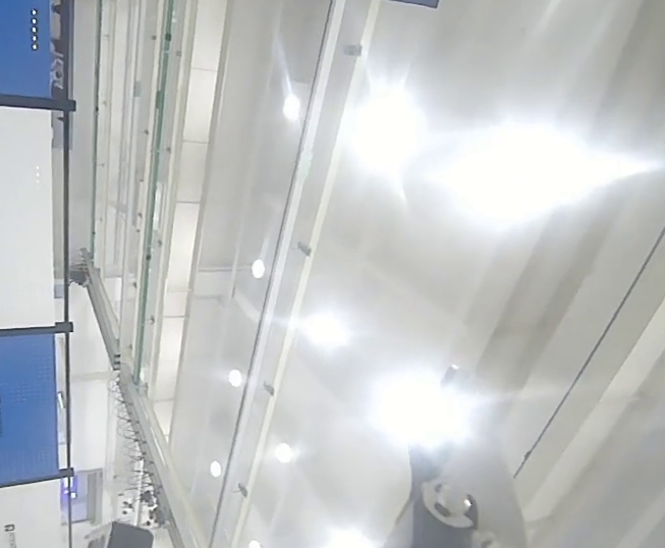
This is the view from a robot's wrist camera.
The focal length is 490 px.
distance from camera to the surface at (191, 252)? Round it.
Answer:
About 6.25 m
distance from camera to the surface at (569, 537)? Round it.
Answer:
About 5.55 m
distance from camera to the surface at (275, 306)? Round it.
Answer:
About 5.75 m
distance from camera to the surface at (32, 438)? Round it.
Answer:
About 3.22 m
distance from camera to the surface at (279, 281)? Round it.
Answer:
About 5.61 m
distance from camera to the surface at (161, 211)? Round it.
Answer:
About 5.97 m
